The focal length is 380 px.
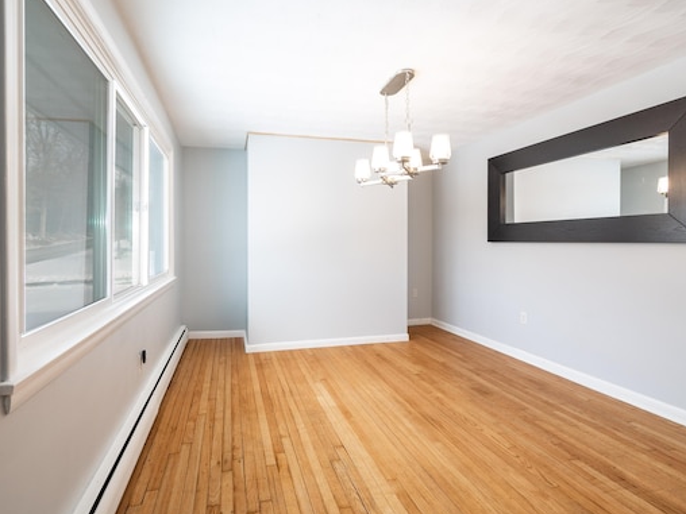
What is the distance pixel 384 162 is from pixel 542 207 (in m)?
1.92

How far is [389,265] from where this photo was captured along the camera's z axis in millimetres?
4689

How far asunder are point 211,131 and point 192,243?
4.92 ft

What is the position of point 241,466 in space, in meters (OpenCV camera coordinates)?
(-0.56, 1.14, 2.05)

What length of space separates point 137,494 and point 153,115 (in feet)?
8.35

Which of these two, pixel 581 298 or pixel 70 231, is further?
pixel 581 298

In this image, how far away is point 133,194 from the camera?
8.96 feet

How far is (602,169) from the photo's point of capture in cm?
321

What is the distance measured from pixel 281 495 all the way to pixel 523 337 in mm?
3111

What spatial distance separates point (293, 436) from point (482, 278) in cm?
312

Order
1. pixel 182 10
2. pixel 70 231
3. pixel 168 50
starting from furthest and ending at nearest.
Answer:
pixel 168 50 → pixel 182 10 → pixel 70 231

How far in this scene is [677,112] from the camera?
2663 mm

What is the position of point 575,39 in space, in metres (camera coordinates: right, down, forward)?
(1.40, -1.31, 2.35)

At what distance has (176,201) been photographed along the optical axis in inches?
169

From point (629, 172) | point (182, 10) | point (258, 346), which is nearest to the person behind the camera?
point (182, 10)

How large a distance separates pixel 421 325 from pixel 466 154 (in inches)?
96.6

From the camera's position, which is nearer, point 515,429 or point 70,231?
point 70,231

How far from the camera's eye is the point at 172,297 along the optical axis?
3.96 metres

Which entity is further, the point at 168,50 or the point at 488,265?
the point at 488,265

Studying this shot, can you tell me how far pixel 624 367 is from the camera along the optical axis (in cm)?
304

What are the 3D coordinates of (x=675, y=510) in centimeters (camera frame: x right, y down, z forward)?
(151, 116, 179)

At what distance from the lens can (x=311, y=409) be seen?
2.78m

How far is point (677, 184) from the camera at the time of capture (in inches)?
106
